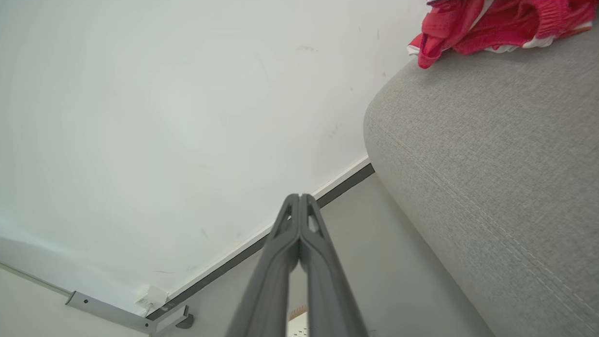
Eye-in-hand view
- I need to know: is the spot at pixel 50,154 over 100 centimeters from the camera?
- No.
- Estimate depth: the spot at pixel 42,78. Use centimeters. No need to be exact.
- Approx. 54 centimeters.
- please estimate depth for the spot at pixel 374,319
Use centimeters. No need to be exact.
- Approx. 48 centimeters.
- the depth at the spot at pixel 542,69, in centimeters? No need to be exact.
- Approx. 20 centimeters.
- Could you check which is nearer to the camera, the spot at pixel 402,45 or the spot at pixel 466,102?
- The spot at pixel 466,102.
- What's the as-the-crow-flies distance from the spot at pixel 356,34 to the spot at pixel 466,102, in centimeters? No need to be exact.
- Approx. 42 centimeters.
